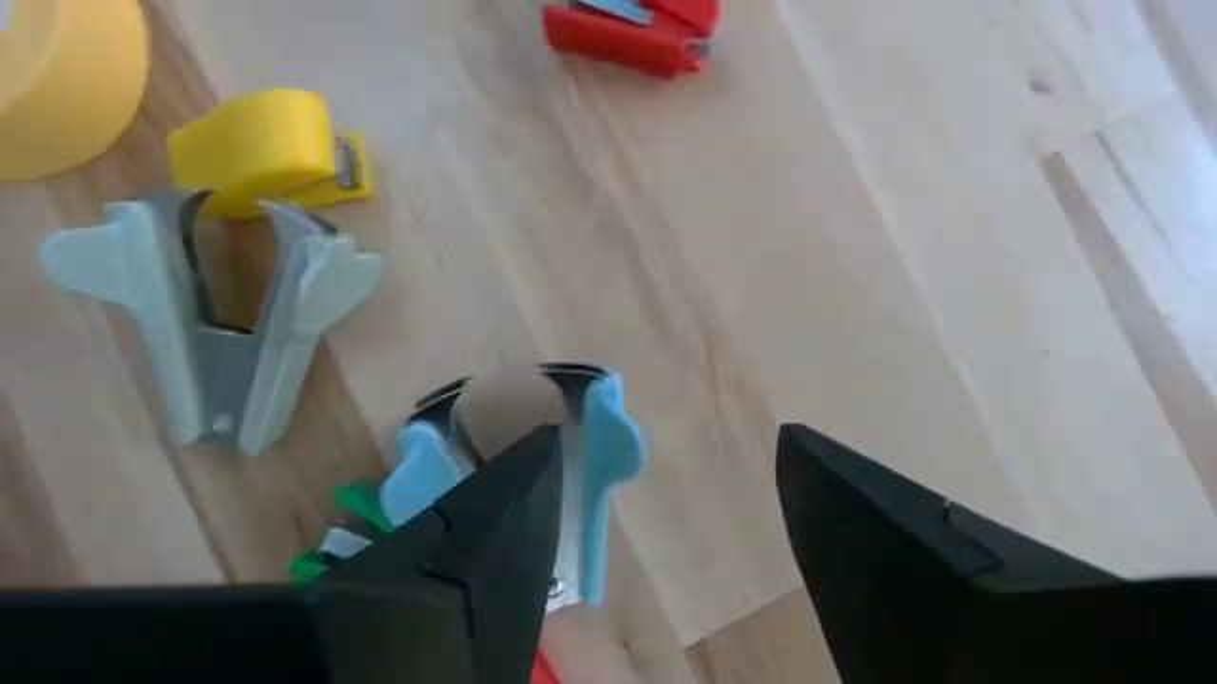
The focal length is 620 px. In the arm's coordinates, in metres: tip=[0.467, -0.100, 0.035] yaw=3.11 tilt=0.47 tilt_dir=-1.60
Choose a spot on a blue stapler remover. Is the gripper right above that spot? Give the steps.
Blue stapler remover: at (607, 447)
Spot straight below the gripper: (666, 436)
Gap right in the picture ≈ -0.014 m
Gap up in the picture ≈ -0.001 m
Picture right, in the arm's axes = (cos(yaw), sin(yaw)) = (cos(3.11), sin(3.11)) = (-1.000, 0.032)
Picture up, in the arm's axes = (-sin(yaw), cos(yaw)) = (-0.032, -1.000)
Move = gap right × picture right + gap up × picture up = -0.014 × (-1.000, 0.032) + (-0.001) × (-0.032, -1.000) = (0.014, 0.001) m
New position = tip + move = (0.467, -0.100) + (0.014, 0.001) = (0.481, -0.099) m
Distance to move = √(0.014² + 0.001²) = 0.014 m
Lined up (within 0.02 m)? 0.014 < 0.02, so yes
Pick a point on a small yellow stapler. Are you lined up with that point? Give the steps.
Small yellow stapler: at (267, 156)
Spot straight below the gripper: (666, 436)
Gap right in the picture ≈ -0.084 m
Gap up in the picture ≈ 0.057 m
Picture right, in the arm's axes = (cos(yaw), sin(yaw)) = (cos(3.11), sin(3.11)) = (-1.000, 0.032)
Picture up, in the arm's axes = (-sin(yaw), cos(yaw)) = (-0.032, -1.000)
Move = gap right × picture right + gap up × picture up = -0.084 × (-1.000, 0.032) + 0.057 × (-0.032, -1.000) = (0.082, -0.060) m
New position = tip + move = (0.467, -0.100) + (0.082, -0.060) = (0.549, -0.160) m
Distance to move = √(0.082² + (-0.060)²) = 0.102 m
Lined up (within 0.02 m)? 0.102 ≥ 0.02, so no
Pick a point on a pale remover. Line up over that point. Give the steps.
Pale remover: at (217, 325)
Spot straight below the gripper: (666, 436)
Gap right in the picture ≈ -0.097 m
Gap up in the picture ≈ 0.024 m
Picture right, in the arm's axes = (cos(yaw), sin(yaw)) = (cos(3.11), sin(3.11)) = (-1.000, 0.032)
Picture up, in the arm's axes = (-sin(yaw), cos(yaw)) = (-0.032, -1.000)
Move = gap right × picture right + gap up × picture up = -0.097 × (-1.000, 0.032) + 0.024 × (-0.032, -1.000) = (0.096, -0.027) m
New position = tip + move = (0.467, -0.100) + (0.096, -0.027) = (0.563, -0.127) m
Distance to move = √(0.096² + (-0.027)²) = 0.100 m
Lined up before the move (within 0.02 m)? 0.100 ≥ 0.02, so no
